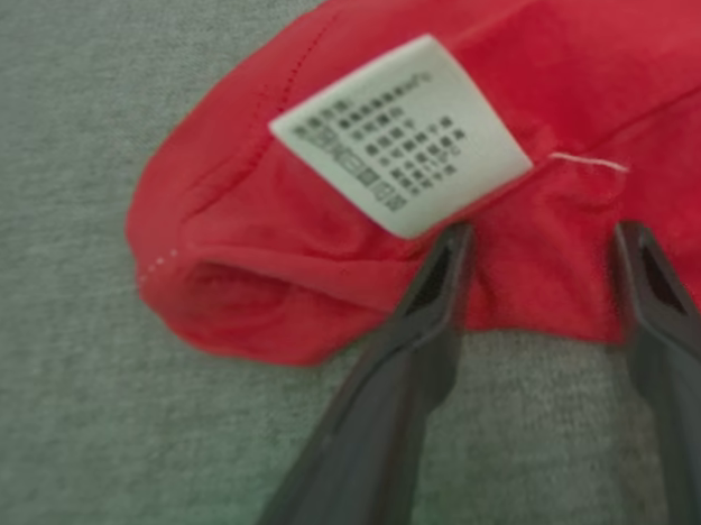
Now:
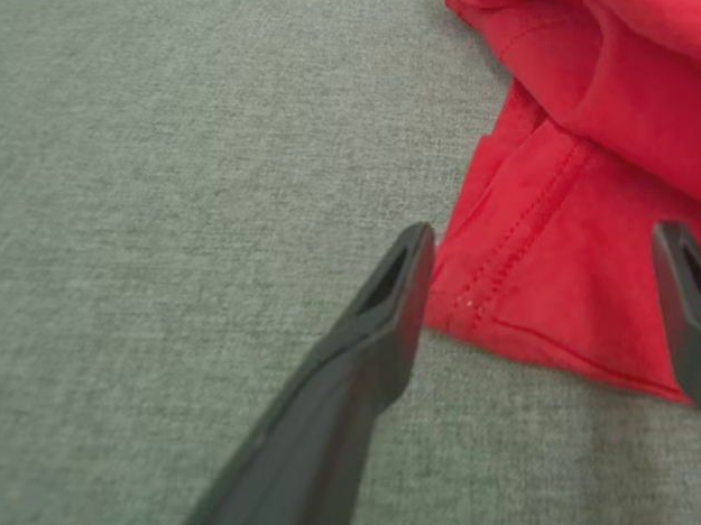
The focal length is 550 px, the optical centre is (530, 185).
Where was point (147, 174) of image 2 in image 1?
[94, 124]
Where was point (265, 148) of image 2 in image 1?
[215, 75]
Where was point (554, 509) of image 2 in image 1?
[588, 403]
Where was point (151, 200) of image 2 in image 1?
[102, 150]
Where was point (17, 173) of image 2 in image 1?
out of view
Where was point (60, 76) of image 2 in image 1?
out of view
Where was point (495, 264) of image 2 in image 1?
moved
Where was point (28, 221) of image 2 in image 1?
out of view
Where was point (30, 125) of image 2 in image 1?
out of view
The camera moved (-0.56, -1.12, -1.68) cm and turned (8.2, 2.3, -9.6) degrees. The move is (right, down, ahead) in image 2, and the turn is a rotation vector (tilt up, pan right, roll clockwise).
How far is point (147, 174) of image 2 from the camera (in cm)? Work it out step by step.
In image 1: (94, 124)
Lens distortion: too large to triangulate
Depth ≈ 14.1 cm
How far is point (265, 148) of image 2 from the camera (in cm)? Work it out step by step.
In image 1: (215, 75)
Lens distortion: small
Without the rotation = (215, 75) rotated by (-8.2, -2.3, 9.6) degrees = (210, 101)
Shift in x = 210 - 265 = -55 px
Pixels from centre = 210 - 530 = -320 px
Depth = (focal length * move right - pixels from centre * move ahead) / shift = (550 * (-0.56) - (-320) * (-1.68)) / (-55) = (-308 - 537.6) / (-55) = -845.6 / (-55) = 15.4 cm
